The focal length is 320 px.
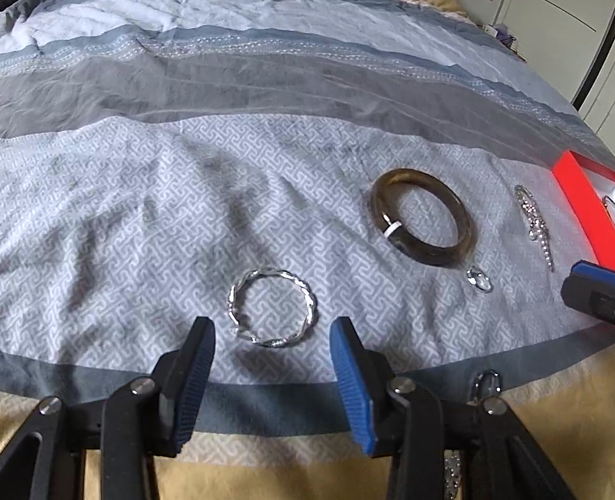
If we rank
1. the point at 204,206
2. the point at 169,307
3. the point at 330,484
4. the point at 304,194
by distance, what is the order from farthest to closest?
1. the point at 304,194
2. the point at 204,206
3. the point at 169,307
4. the point at 330,484

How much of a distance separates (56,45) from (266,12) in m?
0.343

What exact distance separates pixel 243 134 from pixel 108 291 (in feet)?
0.447

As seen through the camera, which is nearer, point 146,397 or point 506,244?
point 146,397

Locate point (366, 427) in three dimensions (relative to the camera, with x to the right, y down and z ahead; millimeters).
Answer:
(16, 44, 71)

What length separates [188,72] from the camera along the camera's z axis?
257 millimetres

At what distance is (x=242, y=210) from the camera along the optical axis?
172 mm

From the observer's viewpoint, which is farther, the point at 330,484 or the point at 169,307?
the point at 169,307

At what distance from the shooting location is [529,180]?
0.880ft

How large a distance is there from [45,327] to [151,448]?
102 millimetres

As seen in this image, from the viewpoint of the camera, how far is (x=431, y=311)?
16.3cm

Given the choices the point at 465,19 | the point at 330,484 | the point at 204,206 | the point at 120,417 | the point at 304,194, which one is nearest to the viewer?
the point at 120,417

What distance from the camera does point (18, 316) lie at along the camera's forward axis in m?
0.109

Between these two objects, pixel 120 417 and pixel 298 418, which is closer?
pixel 120 417

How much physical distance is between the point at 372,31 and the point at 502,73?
31.7 cm

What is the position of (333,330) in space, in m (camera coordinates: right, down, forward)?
(0.010, 0.030, 0.119)

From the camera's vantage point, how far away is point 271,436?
4.57 inches

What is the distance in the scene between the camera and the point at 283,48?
0.326 metres

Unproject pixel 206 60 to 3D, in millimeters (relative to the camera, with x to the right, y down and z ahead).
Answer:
(-100, -197, 280)

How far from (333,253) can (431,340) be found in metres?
0.069

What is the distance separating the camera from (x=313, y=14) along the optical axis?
46.2 cm

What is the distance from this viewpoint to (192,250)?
15.2cm

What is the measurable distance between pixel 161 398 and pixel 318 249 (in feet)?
0.374
